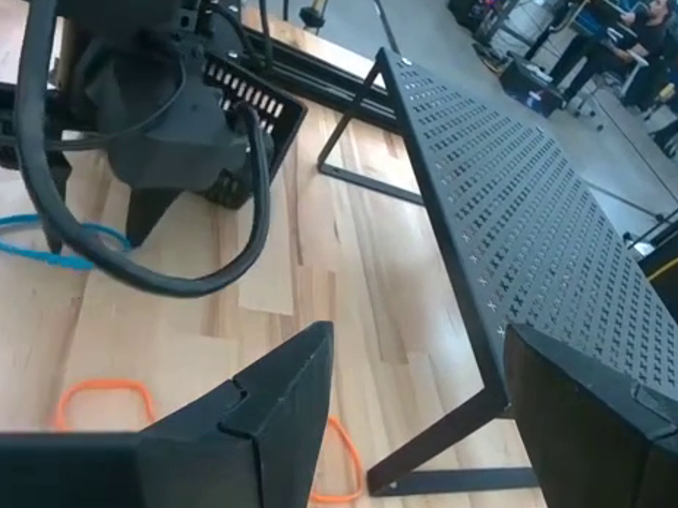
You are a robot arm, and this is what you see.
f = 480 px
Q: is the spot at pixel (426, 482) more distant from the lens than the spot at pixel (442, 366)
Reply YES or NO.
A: NO
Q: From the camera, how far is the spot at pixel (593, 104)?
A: 4.128 metres
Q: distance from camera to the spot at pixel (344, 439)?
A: 0.309 metres
